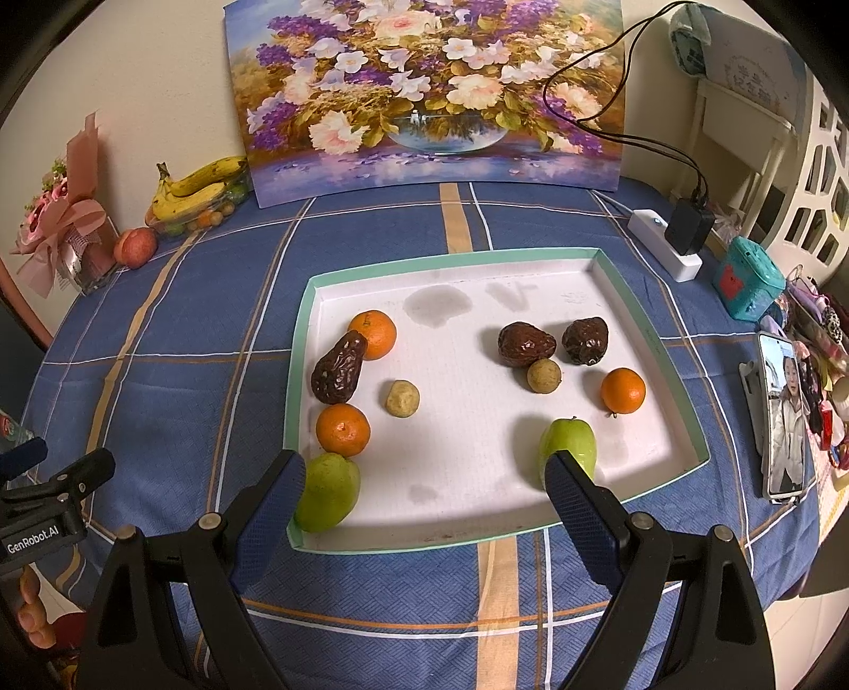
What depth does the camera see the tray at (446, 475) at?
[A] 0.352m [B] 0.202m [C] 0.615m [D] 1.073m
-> B
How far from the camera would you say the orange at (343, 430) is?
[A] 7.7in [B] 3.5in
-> A
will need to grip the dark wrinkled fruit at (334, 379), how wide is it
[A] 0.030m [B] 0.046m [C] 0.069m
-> A
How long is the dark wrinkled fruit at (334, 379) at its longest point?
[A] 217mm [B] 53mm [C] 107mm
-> B
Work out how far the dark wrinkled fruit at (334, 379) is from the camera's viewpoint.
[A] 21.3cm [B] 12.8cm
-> A
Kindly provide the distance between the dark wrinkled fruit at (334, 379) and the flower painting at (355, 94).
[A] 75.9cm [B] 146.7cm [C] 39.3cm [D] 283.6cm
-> C
